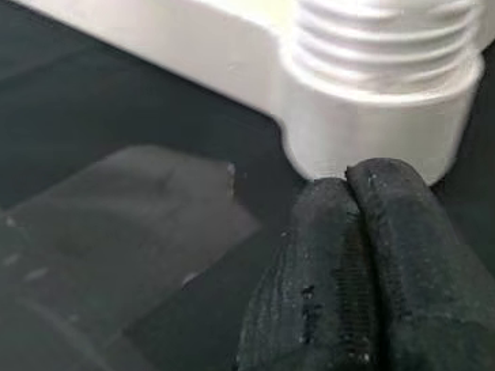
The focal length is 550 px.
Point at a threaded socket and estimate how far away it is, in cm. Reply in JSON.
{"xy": [384, 69], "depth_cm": 12.5}
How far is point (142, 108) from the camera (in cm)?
17.7
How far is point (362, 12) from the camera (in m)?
0.120
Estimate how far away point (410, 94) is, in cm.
12.8
